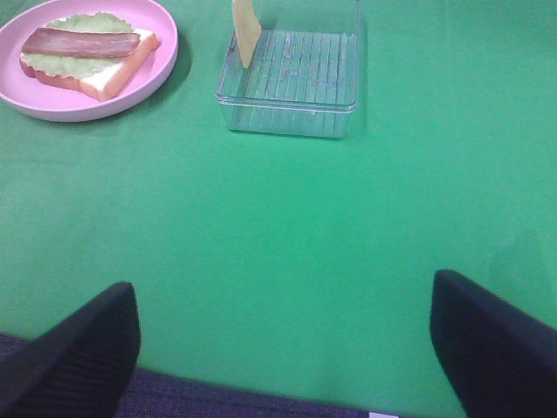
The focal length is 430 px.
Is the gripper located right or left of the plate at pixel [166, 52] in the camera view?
right

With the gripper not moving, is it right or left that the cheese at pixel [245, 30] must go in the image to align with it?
right

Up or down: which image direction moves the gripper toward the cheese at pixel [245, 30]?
up

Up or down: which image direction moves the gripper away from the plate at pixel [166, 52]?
down

